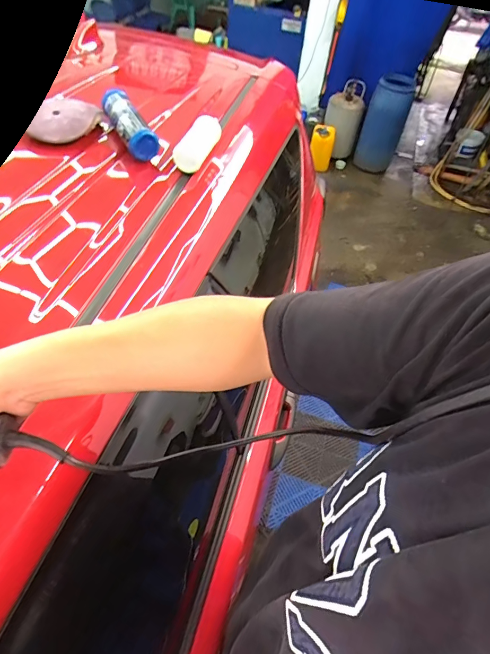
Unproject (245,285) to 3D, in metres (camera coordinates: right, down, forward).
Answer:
(0.002, -0.308, 2.893)

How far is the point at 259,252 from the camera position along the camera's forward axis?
2783 mm

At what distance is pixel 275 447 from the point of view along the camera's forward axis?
3.528ft

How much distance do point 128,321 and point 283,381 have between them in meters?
0.151

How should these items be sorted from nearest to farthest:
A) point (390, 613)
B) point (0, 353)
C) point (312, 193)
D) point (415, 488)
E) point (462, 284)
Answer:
point (390, 613) → point (415, 488) → point (462, 284) → point (0, 353) → point (312, 193)

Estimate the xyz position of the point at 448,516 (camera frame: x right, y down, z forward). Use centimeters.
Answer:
(9.7, 9.1, 18.5)

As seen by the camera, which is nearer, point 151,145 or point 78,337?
point 78,337

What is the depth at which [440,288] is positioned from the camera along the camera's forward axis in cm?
24.2

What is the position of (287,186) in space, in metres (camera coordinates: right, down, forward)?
(0.309, -1.019, 2.797)

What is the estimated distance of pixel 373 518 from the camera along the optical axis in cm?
23.1

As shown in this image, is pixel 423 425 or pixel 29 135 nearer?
pixel 423 425

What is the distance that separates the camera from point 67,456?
0.342 m

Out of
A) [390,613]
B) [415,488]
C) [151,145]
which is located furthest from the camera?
[151,145]

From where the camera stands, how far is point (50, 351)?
12.75 inches

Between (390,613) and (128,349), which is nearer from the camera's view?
(390,613)

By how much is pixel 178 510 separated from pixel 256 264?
1950 millimetres

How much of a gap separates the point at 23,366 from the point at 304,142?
1444mm

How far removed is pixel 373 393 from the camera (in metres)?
0.286

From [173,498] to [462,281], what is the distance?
1133 millimetres

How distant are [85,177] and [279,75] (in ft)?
3.174

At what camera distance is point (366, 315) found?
28.0 cm

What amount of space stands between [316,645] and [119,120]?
2.942 ft

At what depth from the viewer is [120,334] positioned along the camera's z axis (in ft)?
1.112
